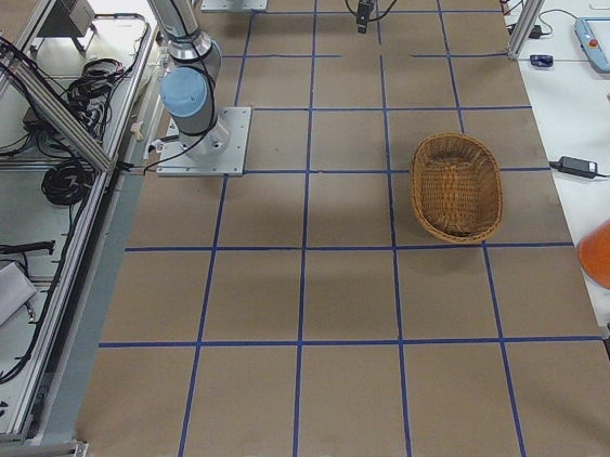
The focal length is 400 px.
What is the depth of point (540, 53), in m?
1.531
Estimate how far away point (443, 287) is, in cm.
100.9
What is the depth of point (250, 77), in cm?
137.2
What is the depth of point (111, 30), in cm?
244.3
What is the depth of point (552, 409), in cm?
87.2
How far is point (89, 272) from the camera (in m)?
1.874
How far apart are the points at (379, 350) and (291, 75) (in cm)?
93.2
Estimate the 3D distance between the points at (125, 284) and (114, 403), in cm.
27.4
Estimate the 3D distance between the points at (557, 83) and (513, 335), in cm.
96.2
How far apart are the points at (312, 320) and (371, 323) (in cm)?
14.2
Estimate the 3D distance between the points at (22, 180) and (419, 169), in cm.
195.5
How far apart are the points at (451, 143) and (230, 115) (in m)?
0.694
